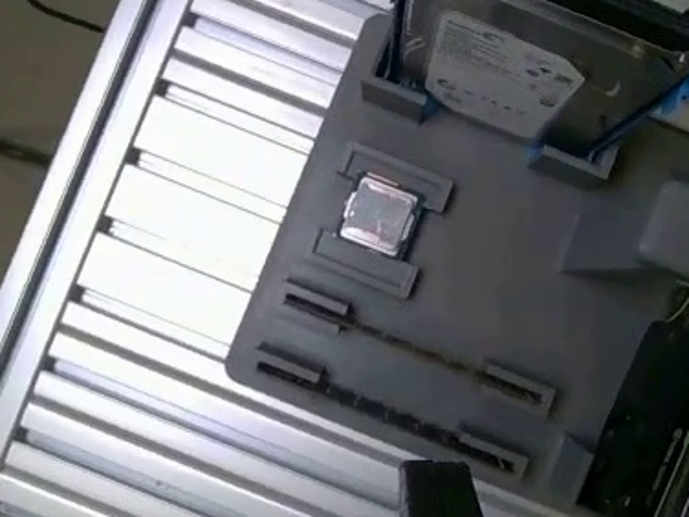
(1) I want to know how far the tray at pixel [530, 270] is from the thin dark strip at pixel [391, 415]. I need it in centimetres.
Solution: The distance is about 10.3 cm.
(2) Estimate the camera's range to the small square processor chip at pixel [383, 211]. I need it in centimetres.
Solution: I'd say 36.3 cm.
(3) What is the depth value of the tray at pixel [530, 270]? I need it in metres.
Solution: Maybe 0.370 m.
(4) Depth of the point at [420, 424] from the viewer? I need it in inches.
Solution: Depth: 14.5 in.
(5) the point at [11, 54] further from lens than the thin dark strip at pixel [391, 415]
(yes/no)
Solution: Yes
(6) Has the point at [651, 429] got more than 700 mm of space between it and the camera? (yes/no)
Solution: No
